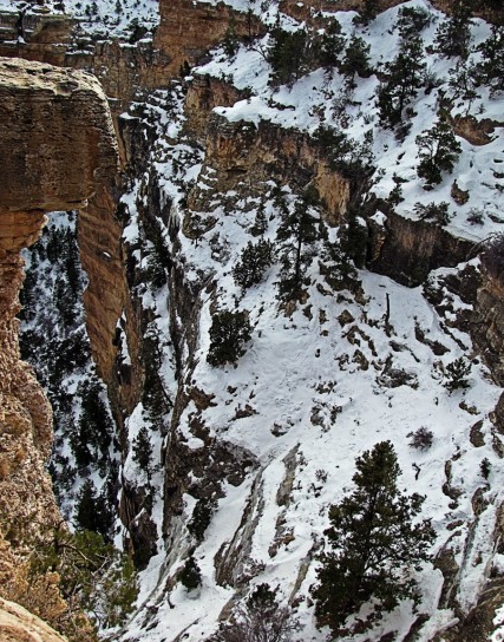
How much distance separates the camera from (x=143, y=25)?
68634 mm

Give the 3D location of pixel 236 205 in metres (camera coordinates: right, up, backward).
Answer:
(-0.98, 7.36, -41.23)

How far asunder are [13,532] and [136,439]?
2515cm

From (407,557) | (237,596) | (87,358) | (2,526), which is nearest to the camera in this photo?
(2,526)

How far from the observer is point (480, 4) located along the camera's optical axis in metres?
37.5

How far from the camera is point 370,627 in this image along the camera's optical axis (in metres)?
16.7

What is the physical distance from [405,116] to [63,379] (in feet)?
118

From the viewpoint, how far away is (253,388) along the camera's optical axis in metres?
29.8

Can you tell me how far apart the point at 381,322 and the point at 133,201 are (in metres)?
32.0

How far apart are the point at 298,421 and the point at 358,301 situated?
6.74m

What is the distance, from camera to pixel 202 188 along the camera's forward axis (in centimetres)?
4271

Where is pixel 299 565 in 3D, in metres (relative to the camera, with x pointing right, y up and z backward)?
(1.47, -7.63, -20.07)

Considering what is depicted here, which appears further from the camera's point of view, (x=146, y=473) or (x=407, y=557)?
(x=146, y=473)

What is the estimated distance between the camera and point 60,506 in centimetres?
4300

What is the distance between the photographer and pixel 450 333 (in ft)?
90.1

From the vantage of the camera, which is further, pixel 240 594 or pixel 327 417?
pixel 327 417

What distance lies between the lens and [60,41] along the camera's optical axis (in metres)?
64.0

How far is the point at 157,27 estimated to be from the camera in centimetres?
6059

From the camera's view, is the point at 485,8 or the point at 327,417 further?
the point at 485,8

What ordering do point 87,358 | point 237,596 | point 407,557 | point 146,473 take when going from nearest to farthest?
point 407,557, point 237,596, point 146,473, point 87,358

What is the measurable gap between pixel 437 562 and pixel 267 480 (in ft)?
29.0

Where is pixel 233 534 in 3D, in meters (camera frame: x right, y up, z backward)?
(-0.72, -8.18, -24.75)

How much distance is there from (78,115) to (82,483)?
38.9 m
